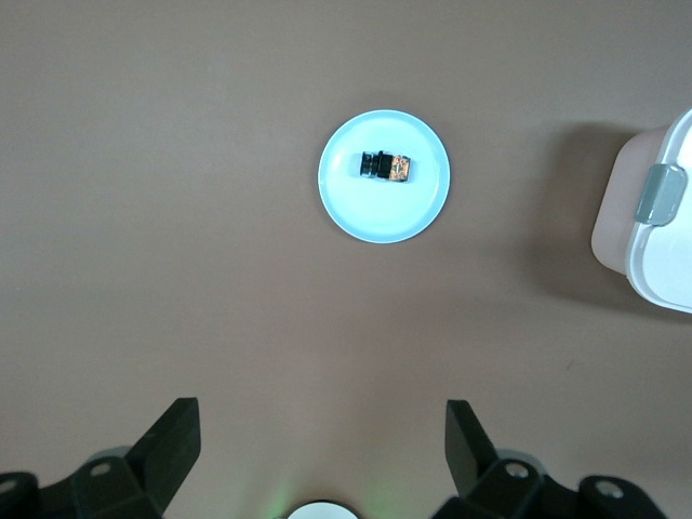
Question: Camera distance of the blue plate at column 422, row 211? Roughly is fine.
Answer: 61 cm

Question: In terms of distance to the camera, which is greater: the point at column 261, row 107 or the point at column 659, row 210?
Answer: the point at column 261, row 107

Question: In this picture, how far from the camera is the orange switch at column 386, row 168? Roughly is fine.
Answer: 58 cm

